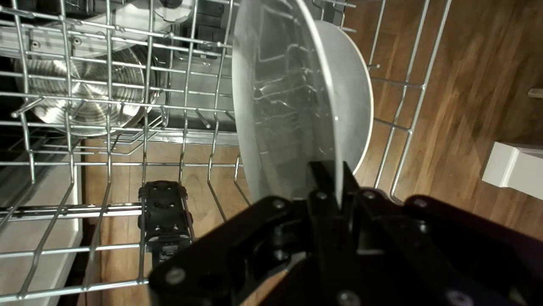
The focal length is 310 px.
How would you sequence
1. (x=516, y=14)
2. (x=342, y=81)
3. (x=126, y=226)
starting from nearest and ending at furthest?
1. (x=342, y=81)
2. (x=126, y=226)
3. (x=516, y=14)

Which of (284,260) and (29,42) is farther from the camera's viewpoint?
(29,42)

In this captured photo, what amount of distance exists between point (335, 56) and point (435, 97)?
1.199 metres

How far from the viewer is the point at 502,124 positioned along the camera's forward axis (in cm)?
151.7

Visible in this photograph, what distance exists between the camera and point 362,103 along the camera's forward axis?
0.293 metres

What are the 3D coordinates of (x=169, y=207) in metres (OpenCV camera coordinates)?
(-0.126, 0.065, 0.378)

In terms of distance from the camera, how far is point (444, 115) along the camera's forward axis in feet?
4.521

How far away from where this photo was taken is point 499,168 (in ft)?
5.057

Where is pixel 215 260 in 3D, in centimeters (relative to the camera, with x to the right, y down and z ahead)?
(-1.7, 3.1, 9.2)

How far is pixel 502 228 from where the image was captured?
0.104 metres

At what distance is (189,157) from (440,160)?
44.66 inches

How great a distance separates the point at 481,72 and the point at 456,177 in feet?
1.658

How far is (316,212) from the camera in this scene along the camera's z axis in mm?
116

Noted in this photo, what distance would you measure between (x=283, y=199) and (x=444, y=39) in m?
1.400

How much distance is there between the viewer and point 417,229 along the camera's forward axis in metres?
0.099

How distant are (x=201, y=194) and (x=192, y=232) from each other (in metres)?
0.825

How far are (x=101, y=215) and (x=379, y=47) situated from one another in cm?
111.9

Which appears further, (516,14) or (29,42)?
(516,14)

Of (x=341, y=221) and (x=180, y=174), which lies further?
(x=180, y=174)

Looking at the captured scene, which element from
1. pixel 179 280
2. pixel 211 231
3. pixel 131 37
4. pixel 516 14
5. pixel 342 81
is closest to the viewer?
pixel 179 280

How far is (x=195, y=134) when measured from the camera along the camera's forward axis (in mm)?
818

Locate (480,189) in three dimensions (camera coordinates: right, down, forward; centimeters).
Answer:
(107.9, 18.6, 162.5)

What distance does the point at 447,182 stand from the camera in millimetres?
1525
